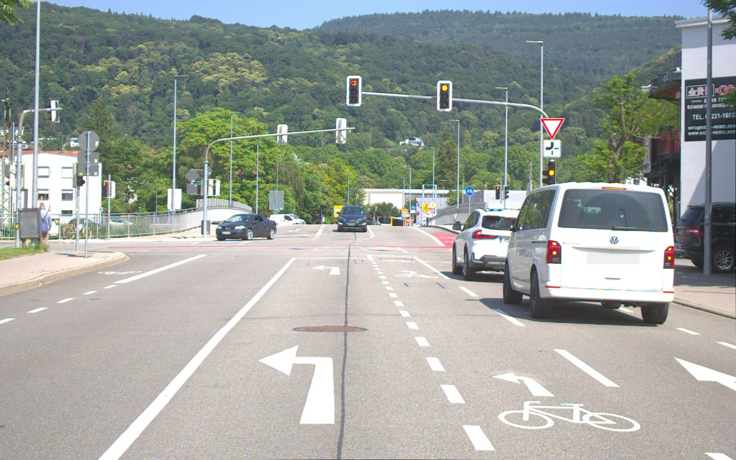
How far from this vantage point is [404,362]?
12.5 meters

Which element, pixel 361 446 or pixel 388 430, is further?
pixel 388 430

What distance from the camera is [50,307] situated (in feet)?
63.4

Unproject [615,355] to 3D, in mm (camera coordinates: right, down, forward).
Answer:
(2659, 1378, 13960)

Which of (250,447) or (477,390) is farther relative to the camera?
(477,390)

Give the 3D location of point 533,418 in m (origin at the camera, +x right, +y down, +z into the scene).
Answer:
(1.22, 1.39, 9.55)

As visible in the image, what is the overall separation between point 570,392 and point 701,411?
122cm

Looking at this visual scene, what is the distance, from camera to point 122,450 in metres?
8.12

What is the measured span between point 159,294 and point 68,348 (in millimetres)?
7940

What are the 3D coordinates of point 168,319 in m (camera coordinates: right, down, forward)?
(-2.57, 1.22, 17.09)

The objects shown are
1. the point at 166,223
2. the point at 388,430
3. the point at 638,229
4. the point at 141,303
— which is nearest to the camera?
the point at 388,430

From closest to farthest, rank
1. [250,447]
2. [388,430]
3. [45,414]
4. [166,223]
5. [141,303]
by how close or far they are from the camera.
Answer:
[250,447] < [388,430] < [45,414] < [141,303] < [166,223]

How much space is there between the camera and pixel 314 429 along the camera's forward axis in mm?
8919

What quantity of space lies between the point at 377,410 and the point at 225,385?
5.63ft

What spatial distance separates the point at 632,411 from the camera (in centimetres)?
1003

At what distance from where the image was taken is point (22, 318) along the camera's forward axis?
17402 millimetres

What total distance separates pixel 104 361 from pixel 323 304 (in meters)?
7.43

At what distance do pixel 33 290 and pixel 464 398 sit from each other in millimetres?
14315

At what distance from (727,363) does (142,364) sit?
6.01 metres

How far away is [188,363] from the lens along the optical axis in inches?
489

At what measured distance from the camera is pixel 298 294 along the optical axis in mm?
21900

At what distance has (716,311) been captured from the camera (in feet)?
71.6

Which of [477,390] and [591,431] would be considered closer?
[591,431]
